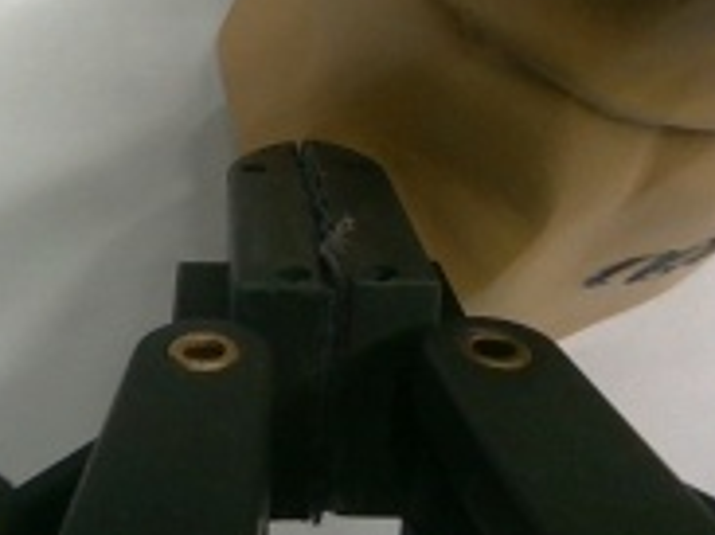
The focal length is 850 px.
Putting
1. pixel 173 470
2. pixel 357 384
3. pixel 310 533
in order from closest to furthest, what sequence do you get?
pixel 173 470 → pixel 357 384 → pixel 310 533

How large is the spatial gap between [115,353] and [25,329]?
1.3cm

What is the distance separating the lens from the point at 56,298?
0.117 metres

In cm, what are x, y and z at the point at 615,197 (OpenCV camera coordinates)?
(2.2, -0.6, 7.8)

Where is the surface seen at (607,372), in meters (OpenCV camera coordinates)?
(0.036, 0.015, 0.135)

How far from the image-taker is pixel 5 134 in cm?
12.6

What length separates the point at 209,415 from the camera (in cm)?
6.1

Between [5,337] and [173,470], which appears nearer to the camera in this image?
[173,470]

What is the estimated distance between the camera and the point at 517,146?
0.078 metres

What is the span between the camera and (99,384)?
4.50 inches

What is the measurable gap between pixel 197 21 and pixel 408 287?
0.290 feet

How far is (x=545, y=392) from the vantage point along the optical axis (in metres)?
0.068

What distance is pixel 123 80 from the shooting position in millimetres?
135

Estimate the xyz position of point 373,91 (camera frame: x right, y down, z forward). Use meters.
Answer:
(0.001, -0.019, 0.091)

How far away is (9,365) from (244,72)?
0.174 ft

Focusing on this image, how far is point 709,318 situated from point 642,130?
0.080 meters

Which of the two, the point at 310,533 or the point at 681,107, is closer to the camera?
the point at 681,107

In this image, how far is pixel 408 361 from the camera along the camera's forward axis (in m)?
0.075

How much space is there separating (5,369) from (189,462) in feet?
0.216

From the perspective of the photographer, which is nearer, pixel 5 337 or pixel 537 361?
pixel 537 361

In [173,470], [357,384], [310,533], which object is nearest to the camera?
[173,470]

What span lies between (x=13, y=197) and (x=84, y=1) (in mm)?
40

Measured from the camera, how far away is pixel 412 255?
7.8 centimetres
